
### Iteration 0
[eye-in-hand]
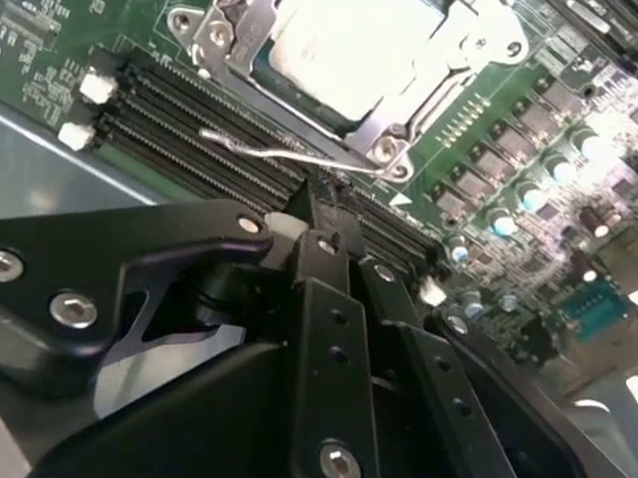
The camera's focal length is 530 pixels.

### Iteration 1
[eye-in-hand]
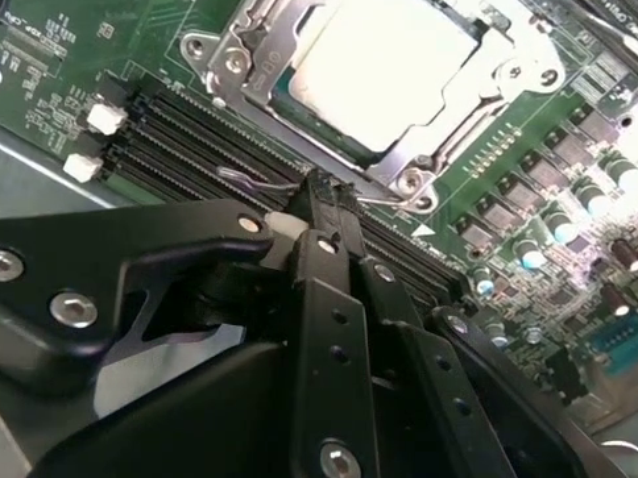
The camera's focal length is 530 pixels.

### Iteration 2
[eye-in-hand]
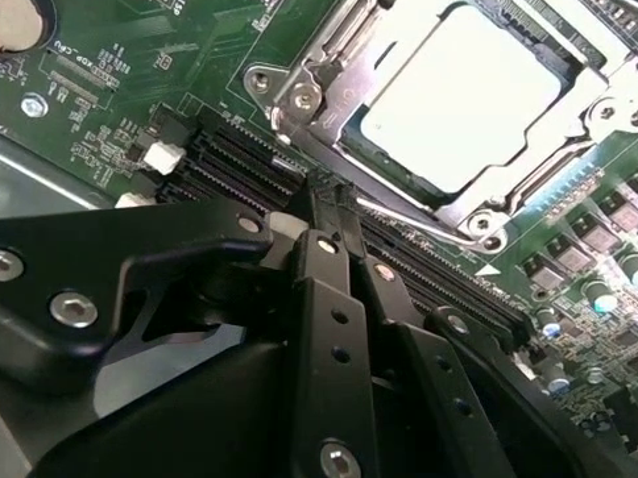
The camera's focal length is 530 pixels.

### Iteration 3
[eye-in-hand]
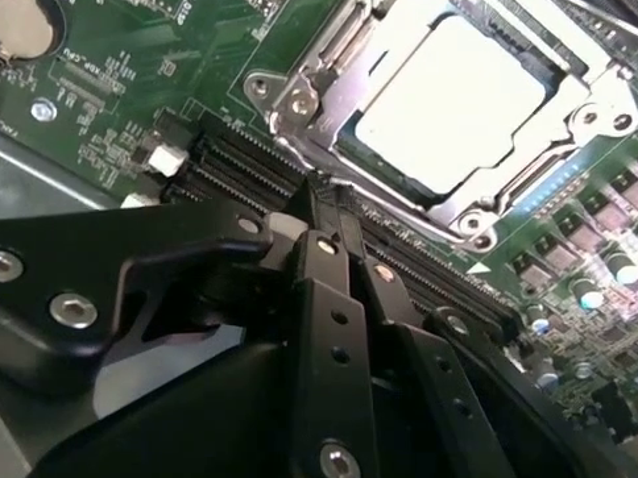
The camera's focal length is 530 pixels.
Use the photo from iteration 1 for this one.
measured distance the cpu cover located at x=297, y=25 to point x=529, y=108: 7.9cm
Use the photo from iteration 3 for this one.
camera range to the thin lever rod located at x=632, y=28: 14.5cm
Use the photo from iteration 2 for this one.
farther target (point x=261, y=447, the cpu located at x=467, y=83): the cpu located at x=467, y=83
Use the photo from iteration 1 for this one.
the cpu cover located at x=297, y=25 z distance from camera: 14.9cm
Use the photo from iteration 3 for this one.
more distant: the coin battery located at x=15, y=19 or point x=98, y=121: point x=98, y=121
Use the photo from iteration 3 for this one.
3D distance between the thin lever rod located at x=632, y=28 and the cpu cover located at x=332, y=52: 8.1cm
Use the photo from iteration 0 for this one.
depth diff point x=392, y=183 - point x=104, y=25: 3.5cm
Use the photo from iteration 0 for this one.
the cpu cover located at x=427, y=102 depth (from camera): 17.9cm
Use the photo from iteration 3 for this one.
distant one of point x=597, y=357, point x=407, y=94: point x=597, y=357
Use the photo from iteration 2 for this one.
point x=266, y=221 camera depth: 12.4cm
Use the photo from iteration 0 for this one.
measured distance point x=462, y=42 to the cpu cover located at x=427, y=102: 2.1cm
